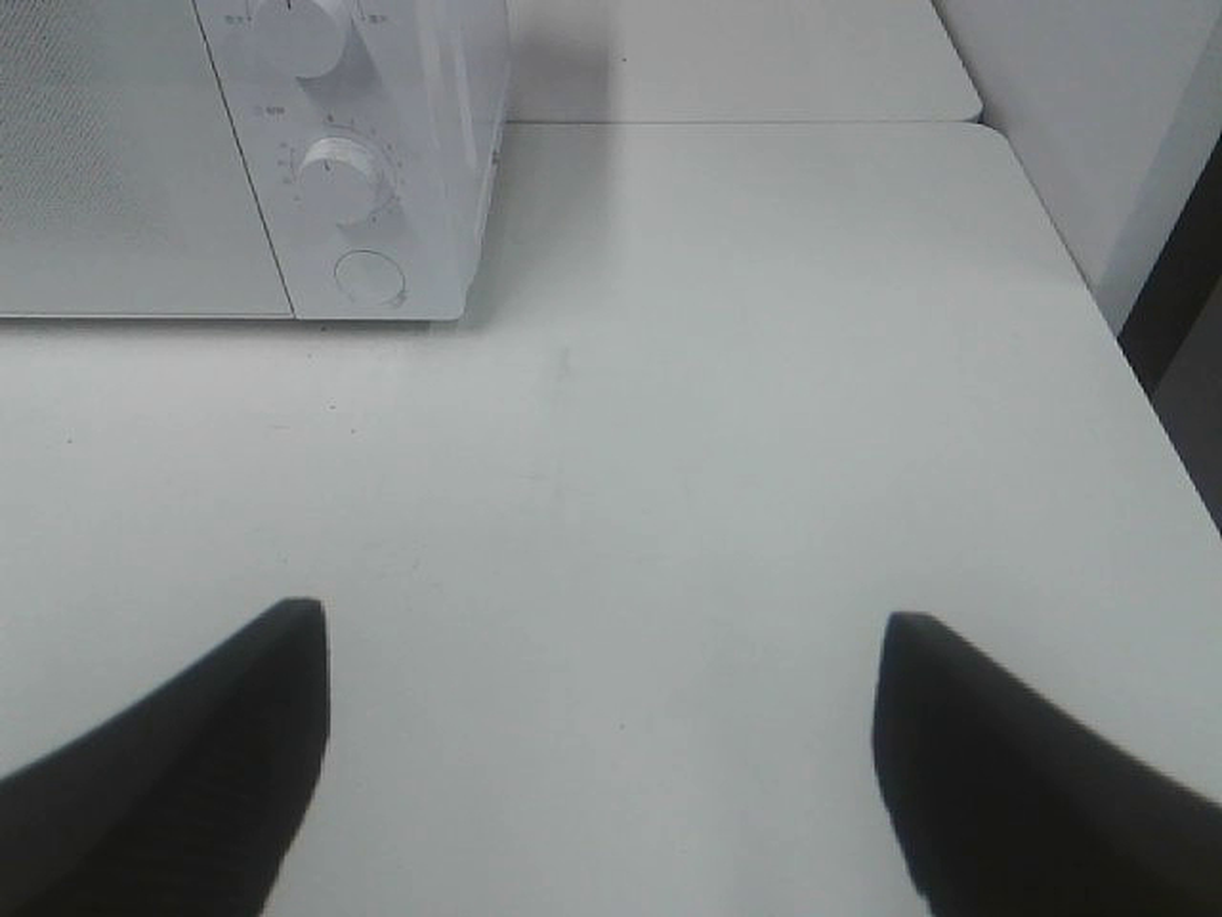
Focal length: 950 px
[request] Quick check: width of the round button? A rough figure will do.
[reply] ~3 cm
[request] Estimate the camera's range to the dials. A rough figure will do.
[reply] ~44 cm
[request] How far into the scene is the round button, counting from the camera? A rough figure will do.
[reply] ~50 cm
